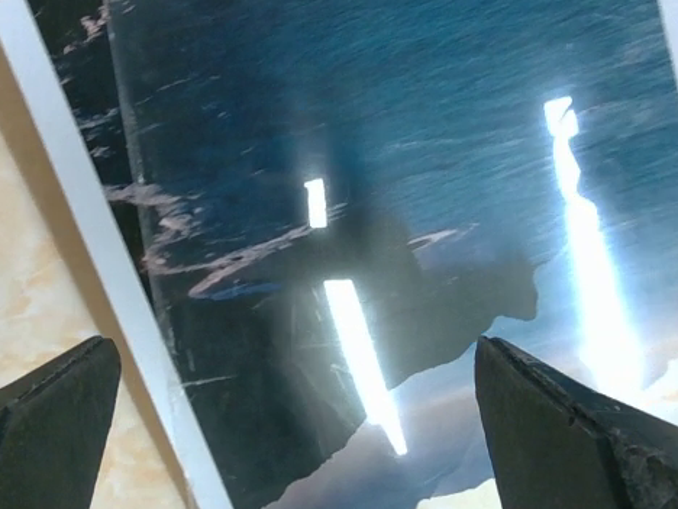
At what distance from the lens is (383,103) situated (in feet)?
0.942

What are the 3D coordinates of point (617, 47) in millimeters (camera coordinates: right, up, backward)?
(126, 94, -294)

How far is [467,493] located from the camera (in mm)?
324

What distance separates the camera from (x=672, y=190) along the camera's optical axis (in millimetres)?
309

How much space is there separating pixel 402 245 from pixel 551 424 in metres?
0.198

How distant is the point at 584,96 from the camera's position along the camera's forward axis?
0.972 ft

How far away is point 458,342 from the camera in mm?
310

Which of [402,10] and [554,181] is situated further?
[554,181]

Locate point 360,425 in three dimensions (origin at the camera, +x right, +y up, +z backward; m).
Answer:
(0.010, -0.085, -0.312)

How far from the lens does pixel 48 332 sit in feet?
0.951

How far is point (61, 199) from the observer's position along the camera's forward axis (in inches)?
11.02

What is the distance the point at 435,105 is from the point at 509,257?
80 millimetres

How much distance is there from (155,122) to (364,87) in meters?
0.095

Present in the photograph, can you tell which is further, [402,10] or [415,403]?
[415,403]

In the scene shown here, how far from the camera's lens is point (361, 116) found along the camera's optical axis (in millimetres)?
287

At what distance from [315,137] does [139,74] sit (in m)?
0.083

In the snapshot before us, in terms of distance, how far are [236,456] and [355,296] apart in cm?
10.0

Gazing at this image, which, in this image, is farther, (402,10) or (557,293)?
(557,293)

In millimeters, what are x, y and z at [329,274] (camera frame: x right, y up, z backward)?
(-5, -10, -298)

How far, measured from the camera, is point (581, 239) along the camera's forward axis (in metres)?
0.308

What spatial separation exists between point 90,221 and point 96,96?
0.185 ft
